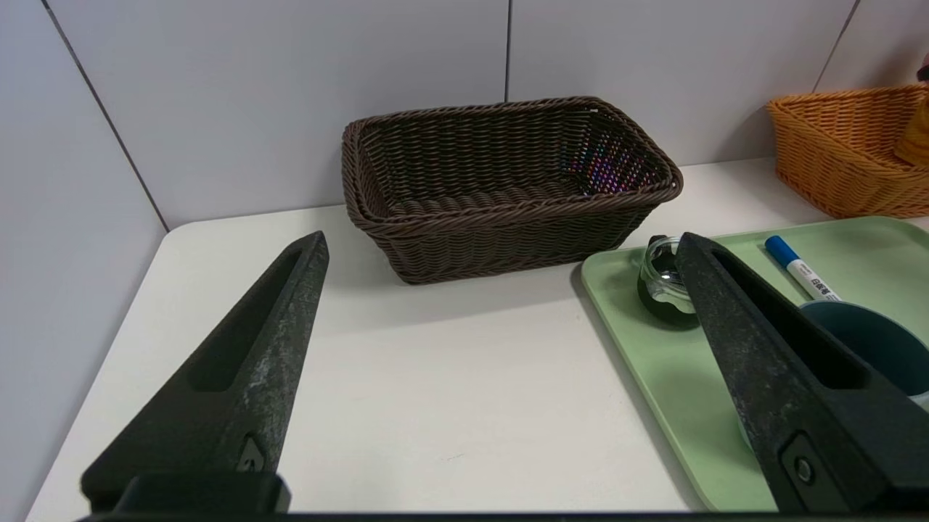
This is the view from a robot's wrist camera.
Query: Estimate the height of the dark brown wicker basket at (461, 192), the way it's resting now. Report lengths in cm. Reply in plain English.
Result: I'd say 10.1 cm.
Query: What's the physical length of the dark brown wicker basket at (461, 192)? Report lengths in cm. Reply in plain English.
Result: It's 29.3 cm long.
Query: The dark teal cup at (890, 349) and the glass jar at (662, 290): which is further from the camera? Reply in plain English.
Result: the glass jar
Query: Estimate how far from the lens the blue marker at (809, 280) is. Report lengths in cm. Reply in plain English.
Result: 42.3 cm, roughly.
